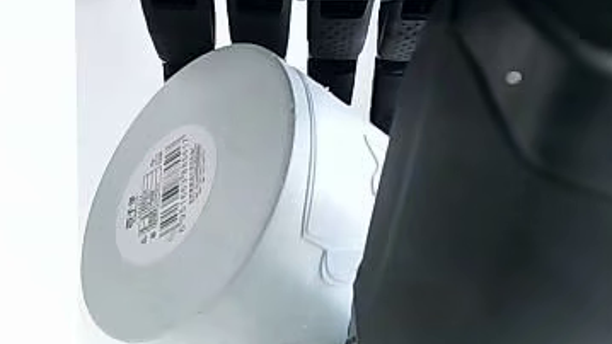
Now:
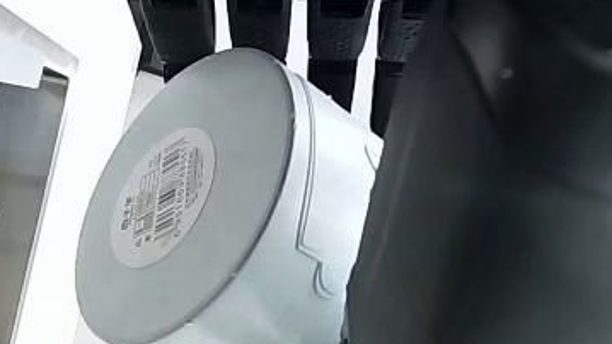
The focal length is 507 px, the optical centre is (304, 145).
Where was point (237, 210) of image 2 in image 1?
moved
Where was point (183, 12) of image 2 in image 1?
on the gripper
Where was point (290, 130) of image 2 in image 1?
moved
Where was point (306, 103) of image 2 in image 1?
moved
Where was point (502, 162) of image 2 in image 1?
on the gripper
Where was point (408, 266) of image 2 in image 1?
on the gripper
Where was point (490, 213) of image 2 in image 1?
on the gripper
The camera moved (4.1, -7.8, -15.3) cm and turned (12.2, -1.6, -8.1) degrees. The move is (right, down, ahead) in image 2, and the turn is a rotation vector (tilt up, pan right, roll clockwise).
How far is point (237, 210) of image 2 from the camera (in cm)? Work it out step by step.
Same point in image 1: it moved, so can't triangulate
Depth by eye: about 9.5 cm
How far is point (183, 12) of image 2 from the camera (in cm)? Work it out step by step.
Same point in image 1: it moves with the camera, so can't triangulate
Depth by eye: about 12.2 cm
